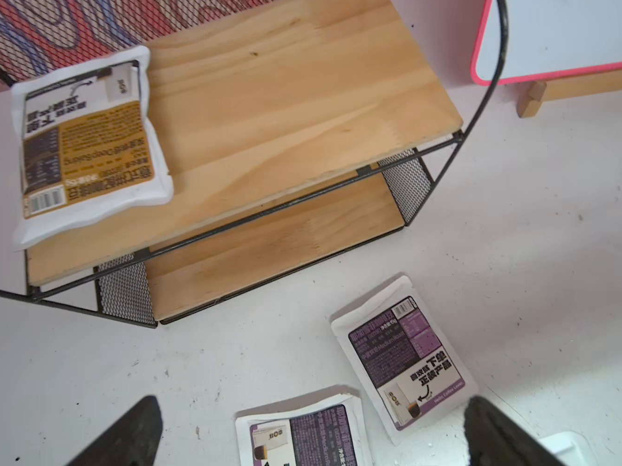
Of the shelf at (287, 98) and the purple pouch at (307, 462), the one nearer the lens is the shelf.
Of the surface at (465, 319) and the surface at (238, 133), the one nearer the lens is the surface at (238, 133).
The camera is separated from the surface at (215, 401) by 31.0 centimeters.
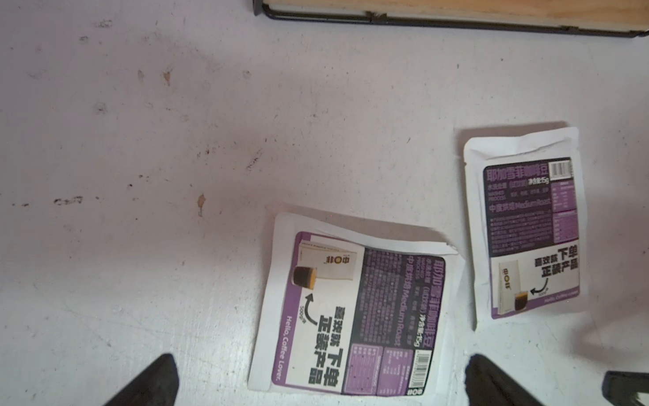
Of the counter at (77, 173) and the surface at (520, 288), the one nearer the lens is the counter at (77, 173).
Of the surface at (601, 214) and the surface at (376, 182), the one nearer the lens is the surface at (376, 182).
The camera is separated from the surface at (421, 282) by 17.8 centimeters.
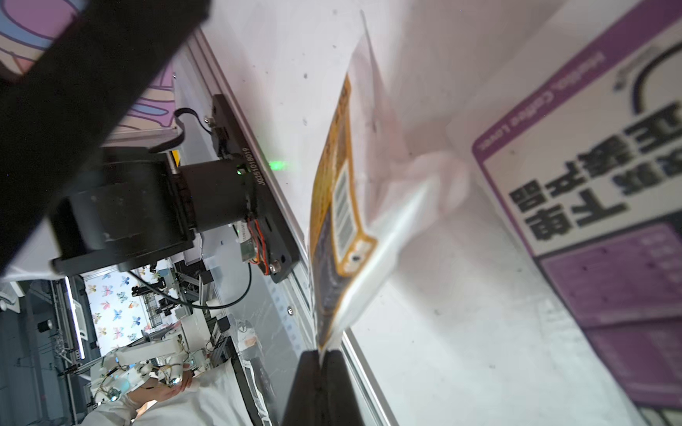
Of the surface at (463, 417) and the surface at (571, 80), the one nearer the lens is the surface at (571, 80).
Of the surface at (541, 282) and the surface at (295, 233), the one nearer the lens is the surface at (541, 282).
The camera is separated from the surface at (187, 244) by 24.3 centimeters.
